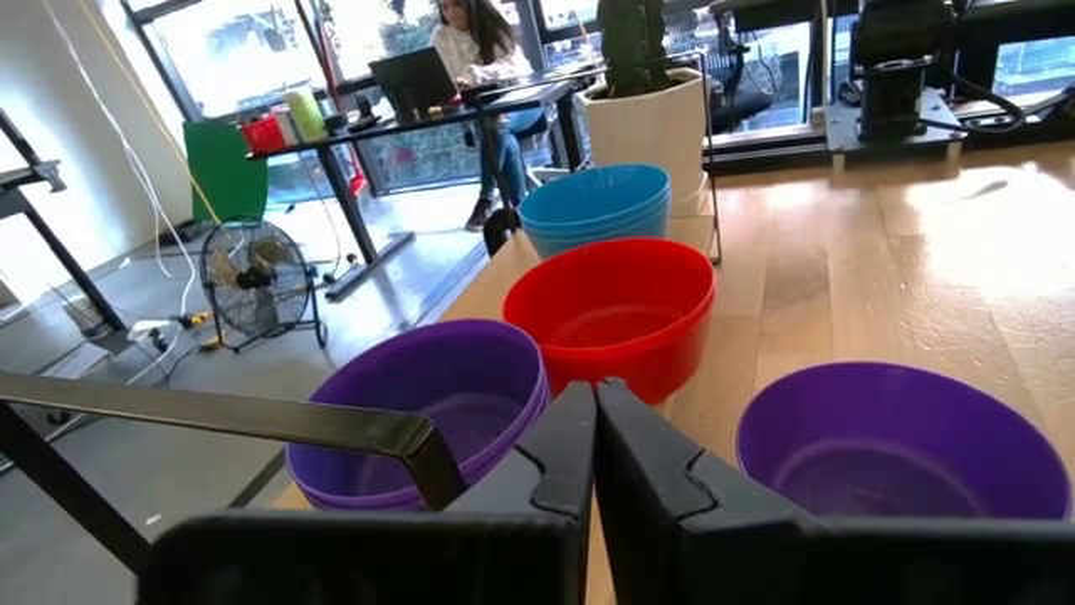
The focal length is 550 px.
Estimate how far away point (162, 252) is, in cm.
402.6
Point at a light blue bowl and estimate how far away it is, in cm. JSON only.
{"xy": [659, 220], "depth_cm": 40.1}
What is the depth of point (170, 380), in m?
2.471
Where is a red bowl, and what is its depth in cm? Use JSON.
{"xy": [610, 303], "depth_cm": 37.3}
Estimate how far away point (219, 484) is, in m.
1.744
